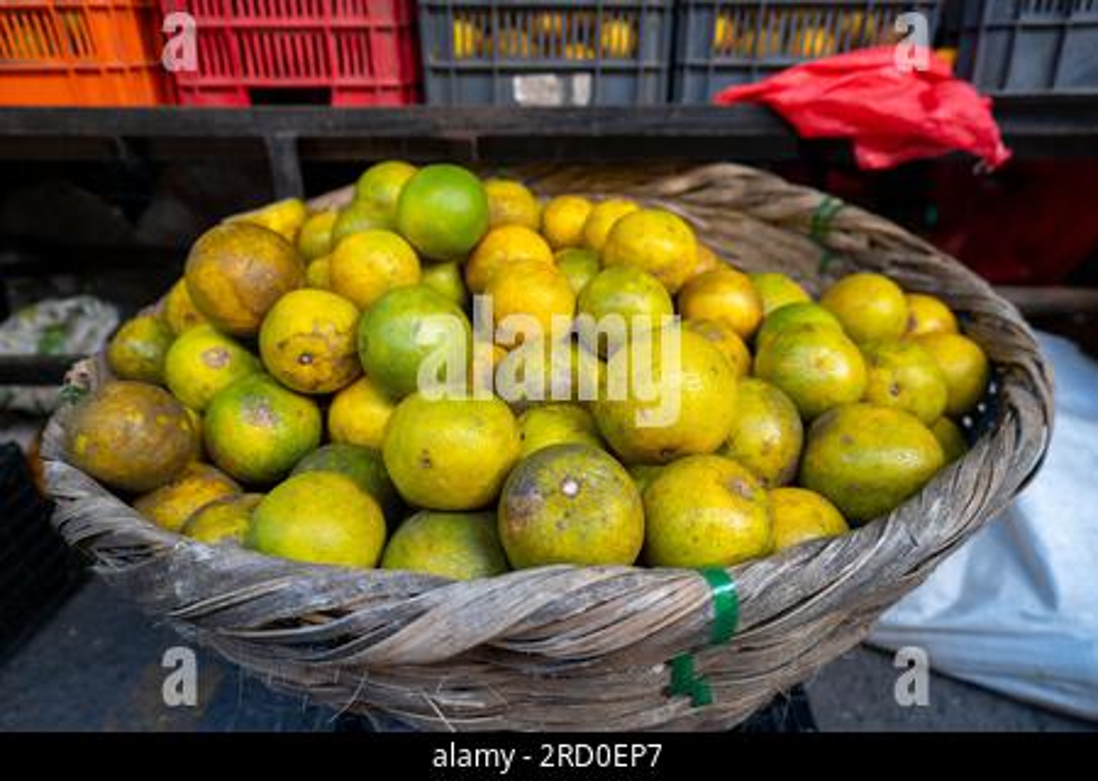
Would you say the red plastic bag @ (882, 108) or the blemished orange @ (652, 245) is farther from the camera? The red plastic bag
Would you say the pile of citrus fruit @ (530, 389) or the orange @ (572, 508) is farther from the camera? The pile of citrus fruit
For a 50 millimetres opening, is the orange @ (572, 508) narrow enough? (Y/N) N
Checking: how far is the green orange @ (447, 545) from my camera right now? 46.7 centimetres
